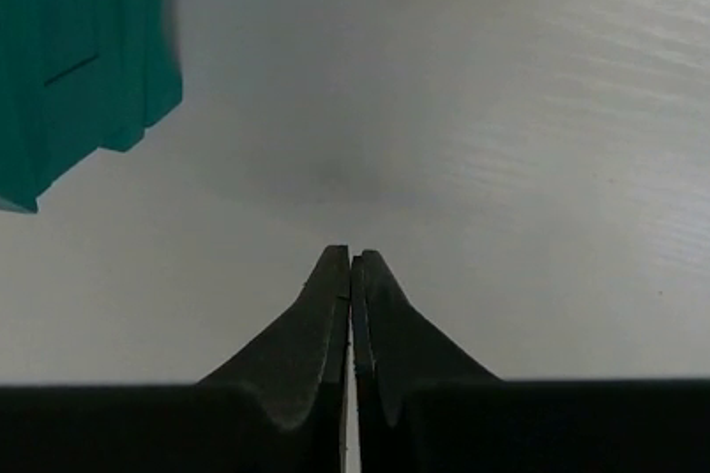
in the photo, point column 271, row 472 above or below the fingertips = below
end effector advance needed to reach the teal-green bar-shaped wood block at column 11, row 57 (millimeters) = 29
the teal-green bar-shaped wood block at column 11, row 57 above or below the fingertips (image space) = above
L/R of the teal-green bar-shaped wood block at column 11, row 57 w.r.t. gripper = left
